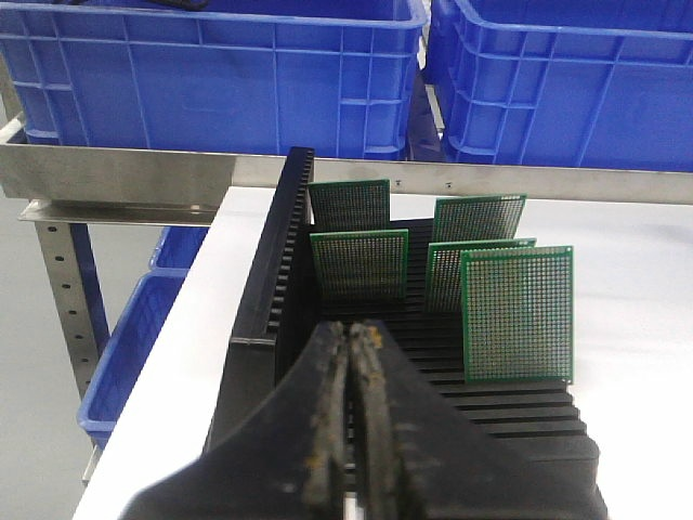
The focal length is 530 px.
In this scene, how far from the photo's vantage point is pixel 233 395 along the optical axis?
0.232 m

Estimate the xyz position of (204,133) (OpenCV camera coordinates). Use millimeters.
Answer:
(-152, -108, 565)

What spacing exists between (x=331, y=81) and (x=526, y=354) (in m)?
0.337

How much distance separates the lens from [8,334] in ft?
4.663

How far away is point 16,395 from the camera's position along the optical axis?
1.244m

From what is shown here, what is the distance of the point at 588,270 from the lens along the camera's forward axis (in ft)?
1.546

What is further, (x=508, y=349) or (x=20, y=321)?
(x=20, y=321)

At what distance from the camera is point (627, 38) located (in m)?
0.503

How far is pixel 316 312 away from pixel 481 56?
1.020 ft

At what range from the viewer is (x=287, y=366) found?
27.6cm

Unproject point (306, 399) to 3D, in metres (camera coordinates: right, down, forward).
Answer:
(-0.006, 0.026, 0.085)

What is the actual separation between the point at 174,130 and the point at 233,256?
0.591ft

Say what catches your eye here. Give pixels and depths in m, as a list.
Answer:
- rack (272,272): 0.280 m

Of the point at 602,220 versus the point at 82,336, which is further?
the point at 82,336

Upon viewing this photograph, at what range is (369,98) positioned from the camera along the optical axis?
0.540 m

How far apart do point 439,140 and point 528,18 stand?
1.032 feet

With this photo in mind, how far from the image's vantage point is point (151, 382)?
33.8 cm

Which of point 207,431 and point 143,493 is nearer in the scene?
point 143,493
